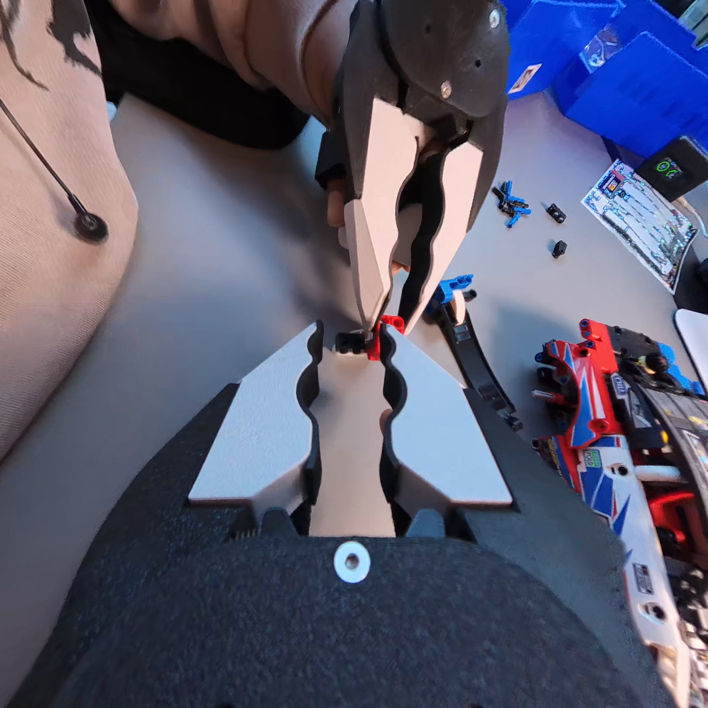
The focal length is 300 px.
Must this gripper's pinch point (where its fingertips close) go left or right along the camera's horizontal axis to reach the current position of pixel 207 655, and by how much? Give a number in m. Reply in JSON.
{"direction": "left", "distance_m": 0.020}

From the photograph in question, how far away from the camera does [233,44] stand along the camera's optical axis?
0.607ft

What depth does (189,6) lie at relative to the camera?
0.577ft

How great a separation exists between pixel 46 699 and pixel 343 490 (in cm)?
12.7

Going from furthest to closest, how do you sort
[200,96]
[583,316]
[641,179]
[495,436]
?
[641,179] → [583,316] → [200,96] → [495,436]

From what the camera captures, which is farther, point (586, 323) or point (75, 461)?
point (586, 323)

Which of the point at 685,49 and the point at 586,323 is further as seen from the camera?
the point at 685,49

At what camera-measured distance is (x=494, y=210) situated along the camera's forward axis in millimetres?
301

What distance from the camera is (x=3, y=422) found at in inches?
4.71

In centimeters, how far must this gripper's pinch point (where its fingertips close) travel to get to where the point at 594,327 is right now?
17.5

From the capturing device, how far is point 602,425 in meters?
0.18

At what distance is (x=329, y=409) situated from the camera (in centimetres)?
17.1

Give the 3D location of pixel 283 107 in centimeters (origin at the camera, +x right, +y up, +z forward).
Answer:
(-5.4, 18.7, 22.6)

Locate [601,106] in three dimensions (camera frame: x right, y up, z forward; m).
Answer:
(0.363, 0.363, 0.437)

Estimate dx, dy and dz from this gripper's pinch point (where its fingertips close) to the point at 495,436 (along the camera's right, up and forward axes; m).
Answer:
(0.037, -0.036, -0.075)

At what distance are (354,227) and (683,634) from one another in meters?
0.26

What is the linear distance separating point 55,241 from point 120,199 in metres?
0.04

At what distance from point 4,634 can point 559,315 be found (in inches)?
14.99

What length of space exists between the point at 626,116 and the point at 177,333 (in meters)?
0.68

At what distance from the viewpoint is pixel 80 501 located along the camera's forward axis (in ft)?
0.40

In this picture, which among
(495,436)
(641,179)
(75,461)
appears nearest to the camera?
(495,436)

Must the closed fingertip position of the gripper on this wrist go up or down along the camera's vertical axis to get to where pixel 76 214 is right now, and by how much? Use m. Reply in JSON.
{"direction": "up", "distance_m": 0.050}

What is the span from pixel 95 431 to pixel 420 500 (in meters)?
0.14

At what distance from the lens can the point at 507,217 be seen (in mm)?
305

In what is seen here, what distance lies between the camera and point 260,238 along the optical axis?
19.7 centimetres

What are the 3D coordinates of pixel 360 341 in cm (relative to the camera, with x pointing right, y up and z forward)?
(0.4, 0.8, 17.6)

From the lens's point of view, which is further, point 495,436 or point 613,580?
point 495,436
